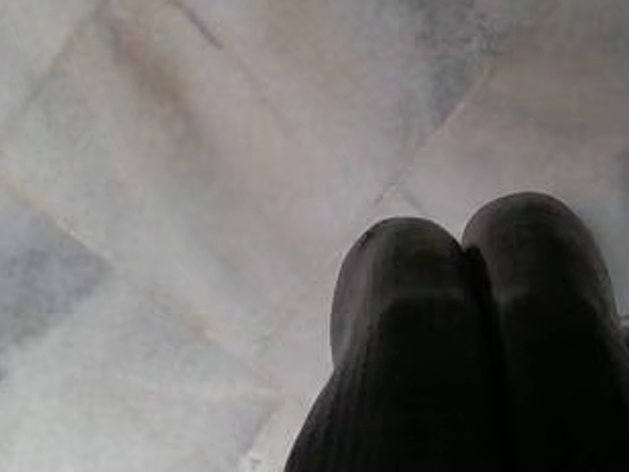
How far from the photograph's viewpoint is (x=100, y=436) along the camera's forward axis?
2.377ft

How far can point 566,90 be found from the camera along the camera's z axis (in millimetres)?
616

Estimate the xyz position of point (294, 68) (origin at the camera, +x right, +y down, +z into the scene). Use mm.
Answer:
(-15, -131, 655)

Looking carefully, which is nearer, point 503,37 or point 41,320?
point 503,37

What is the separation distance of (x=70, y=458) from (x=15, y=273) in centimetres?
16.2

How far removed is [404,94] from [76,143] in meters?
0.269

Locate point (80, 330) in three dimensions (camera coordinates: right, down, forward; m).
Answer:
(-0.191, 0.078, 0.717)

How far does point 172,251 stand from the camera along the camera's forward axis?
0.693m

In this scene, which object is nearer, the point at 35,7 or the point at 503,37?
the point at 503,37

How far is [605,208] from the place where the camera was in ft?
2.044

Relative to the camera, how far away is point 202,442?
0.707 meters

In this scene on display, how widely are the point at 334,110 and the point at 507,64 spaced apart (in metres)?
0.138

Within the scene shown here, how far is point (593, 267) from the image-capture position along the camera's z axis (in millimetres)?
98

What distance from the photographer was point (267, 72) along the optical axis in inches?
25.98

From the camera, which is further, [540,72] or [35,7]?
[35,7]

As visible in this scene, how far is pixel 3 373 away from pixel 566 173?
49.4 centimetres

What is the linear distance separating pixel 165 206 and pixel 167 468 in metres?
0.219

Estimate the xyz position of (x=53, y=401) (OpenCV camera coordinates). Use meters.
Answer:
(-0.216, 0.139, 0.730)

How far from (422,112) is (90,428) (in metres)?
0.381

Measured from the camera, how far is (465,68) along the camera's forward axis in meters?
0.631

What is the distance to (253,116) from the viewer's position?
666mm
